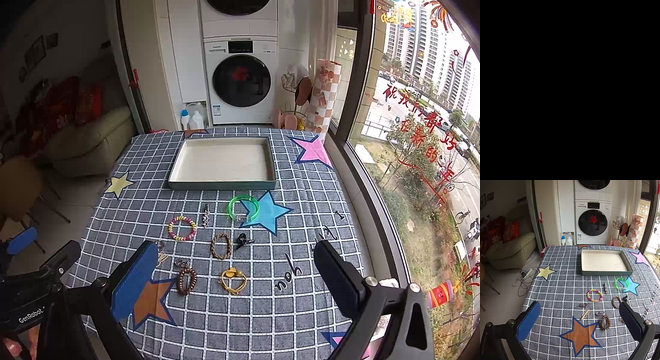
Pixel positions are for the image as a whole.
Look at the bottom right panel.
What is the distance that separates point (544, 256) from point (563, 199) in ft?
3.863

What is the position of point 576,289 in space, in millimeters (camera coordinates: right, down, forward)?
(32, 92, 430)

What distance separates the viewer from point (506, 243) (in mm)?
1145

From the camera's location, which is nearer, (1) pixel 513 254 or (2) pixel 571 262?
(2) pixel 571 262

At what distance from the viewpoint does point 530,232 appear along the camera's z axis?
1338 millimetres

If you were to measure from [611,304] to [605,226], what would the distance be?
1.453 meters

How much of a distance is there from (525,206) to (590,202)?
1.047m

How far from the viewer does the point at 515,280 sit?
4.230ft

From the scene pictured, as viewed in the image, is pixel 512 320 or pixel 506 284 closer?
pixel 512 320

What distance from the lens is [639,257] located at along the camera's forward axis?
56.7 centimetres

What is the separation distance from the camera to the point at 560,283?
468mm

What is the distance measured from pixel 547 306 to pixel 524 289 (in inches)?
37.17

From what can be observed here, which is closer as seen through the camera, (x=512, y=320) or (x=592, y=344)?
(x=512, y=320)

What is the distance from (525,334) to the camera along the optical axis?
0.069 meters

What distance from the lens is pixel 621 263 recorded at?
0.526 m

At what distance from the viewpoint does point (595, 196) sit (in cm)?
108.8

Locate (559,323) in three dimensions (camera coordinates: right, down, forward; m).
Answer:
(-0.043, 0.207, 0.321)
